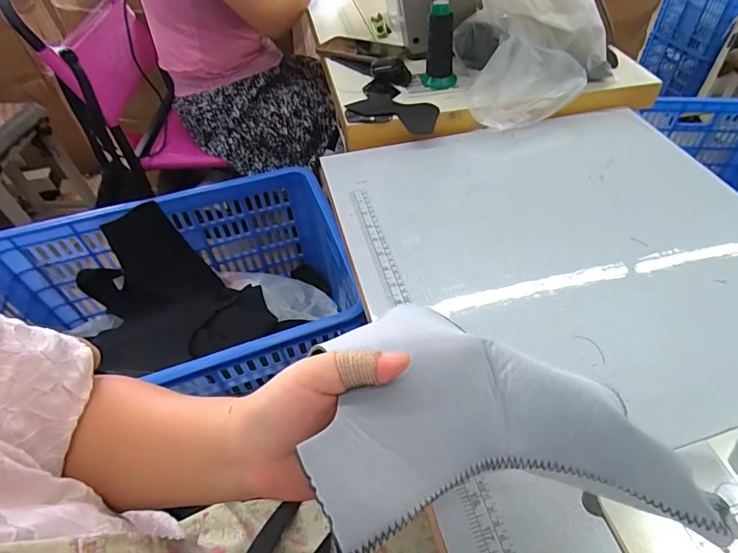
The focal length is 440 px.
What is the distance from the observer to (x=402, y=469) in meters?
0.221

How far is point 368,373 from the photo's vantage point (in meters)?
0.236

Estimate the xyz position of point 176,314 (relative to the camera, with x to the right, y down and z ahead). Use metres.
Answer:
(-0.395, 0.078, 0.949)

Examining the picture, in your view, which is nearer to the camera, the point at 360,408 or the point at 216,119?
the point at 360,408

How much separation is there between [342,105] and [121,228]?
0.483 m

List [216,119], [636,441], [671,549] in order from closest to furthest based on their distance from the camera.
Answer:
[636,441] < [671,549] < [216,119]

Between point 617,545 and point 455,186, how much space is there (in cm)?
58.1

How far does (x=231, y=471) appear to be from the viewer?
0.833 feet

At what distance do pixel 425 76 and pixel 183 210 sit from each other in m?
0.525

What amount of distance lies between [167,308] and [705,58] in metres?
2.499

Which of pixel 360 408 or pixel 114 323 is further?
pixel 114 323

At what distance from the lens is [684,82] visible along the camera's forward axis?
83.84 inches

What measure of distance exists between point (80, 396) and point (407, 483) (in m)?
0.230

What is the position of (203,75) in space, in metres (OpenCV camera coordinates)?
(-0.372, -0.457, 1.034)

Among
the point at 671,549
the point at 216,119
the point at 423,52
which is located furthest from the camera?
the point at 216,119

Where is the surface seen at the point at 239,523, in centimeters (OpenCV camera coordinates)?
(-13.6, 26.5, 48.2)

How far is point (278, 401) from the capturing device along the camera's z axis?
0.238 m

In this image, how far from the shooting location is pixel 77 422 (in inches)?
11.85

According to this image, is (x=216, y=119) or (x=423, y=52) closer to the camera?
(x=423, y=52)

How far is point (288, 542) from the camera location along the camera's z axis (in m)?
0.483

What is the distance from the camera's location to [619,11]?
1.495 m

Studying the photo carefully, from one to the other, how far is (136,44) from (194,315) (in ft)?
2.724

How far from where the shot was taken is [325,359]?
9.58 inches
